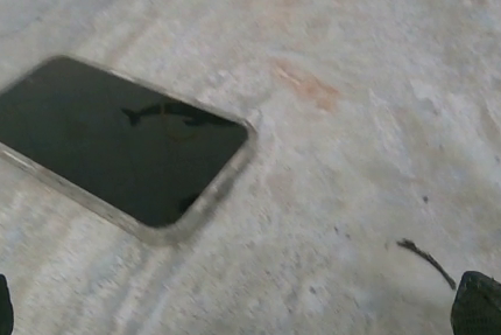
Q: sideways move needed to align with the cased phone, in centimeters?
A: 5.8 left
Q: Tell me the along-axis distance from the gripper's tips to the cased phone. Give it in centimeters. Leave out the unit.
A: 12.7
